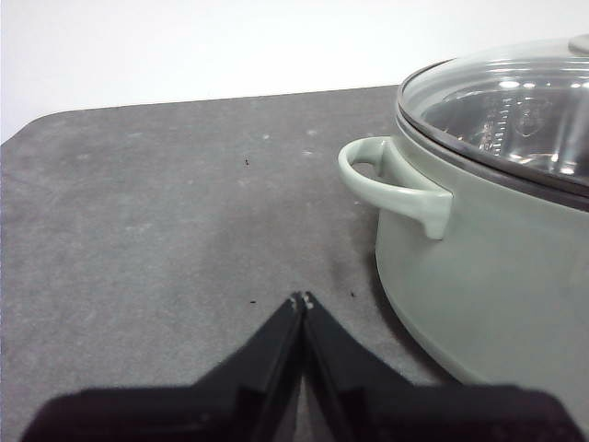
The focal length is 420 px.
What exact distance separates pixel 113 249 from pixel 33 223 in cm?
10.8

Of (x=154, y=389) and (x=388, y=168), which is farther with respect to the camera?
(x=388, y=168)

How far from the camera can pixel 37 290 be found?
32.4cm

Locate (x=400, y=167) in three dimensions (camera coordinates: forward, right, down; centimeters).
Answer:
(21.9, 5.2, -2.9)

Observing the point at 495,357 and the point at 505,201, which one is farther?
the point at 495,357

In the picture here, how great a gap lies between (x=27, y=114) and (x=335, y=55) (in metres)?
0.532

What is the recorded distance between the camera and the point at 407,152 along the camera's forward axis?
0.218 meters

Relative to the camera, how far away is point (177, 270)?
0.338 metres

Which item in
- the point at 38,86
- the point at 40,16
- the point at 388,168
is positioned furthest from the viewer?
the point at 38,86

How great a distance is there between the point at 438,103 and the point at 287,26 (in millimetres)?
494

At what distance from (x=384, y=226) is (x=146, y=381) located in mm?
172

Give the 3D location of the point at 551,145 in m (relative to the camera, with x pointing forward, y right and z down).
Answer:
(0.317, 0.189, -0.058)

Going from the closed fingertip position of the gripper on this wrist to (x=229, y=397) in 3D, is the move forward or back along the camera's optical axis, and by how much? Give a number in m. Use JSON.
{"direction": "back", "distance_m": 0.077}

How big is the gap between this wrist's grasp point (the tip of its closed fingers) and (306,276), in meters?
0.193

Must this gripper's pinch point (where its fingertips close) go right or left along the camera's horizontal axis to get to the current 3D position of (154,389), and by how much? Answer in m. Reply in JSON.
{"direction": "left", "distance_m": 0.020}

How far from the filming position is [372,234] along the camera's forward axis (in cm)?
36.9

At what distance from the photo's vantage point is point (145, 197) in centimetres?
44.3

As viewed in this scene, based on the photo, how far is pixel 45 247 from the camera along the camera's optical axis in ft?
1.226

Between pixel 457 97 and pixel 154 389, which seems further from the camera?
pixel 457 97

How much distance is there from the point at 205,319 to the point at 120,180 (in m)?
0.259

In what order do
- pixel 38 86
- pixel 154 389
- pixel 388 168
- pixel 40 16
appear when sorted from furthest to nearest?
pixel 38 86 > pixel 40 16 > pixel 388 168 > pixel 154 389

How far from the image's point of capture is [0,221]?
1.362 ft

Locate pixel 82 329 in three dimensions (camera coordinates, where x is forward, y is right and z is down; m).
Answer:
(0.289, -0.151, 0.074)

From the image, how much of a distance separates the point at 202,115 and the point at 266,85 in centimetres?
14.3

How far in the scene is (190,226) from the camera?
0.392 metres

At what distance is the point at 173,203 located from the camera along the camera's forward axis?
1.408ft

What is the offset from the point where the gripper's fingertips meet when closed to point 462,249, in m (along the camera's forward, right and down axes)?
(0.062, 0.075, -0.014)
